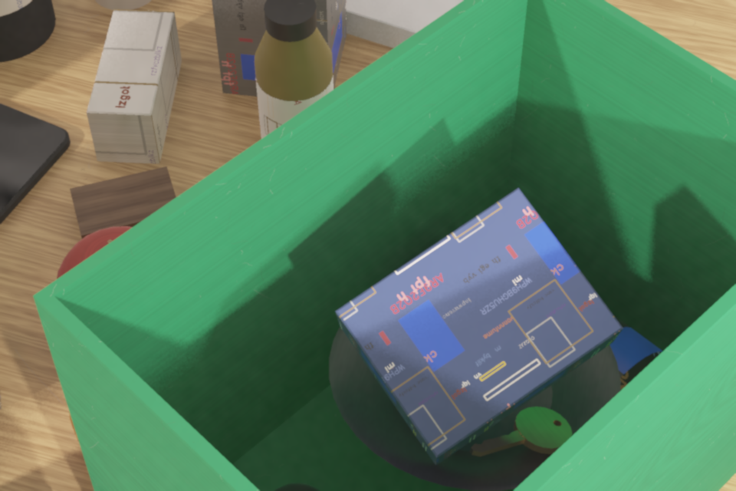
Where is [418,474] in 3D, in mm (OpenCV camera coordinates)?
(23, 103, 633)

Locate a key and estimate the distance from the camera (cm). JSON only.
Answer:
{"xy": [530, 433], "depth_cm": 64.9}

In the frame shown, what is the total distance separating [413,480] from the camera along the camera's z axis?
0.758 m

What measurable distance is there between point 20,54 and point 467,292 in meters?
0.471

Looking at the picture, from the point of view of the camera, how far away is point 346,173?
67.7cm

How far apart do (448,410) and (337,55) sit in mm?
395

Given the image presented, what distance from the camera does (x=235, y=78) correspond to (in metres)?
0.935

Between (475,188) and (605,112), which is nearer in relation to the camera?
(605,112)

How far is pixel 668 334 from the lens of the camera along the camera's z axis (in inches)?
30.81

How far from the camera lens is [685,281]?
0.744 m

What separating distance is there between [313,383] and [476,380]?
18.3cm

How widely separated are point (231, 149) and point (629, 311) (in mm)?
283

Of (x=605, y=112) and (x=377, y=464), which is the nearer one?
(x=605, y=112)

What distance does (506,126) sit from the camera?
2.536 ft

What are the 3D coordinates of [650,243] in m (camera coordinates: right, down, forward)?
(0.150, -0.001, 0.748)

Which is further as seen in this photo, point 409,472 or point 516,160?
point 516,160

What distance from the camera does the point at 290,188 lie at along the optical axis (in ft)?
2.126

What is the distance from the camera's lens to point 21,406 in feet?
2.601
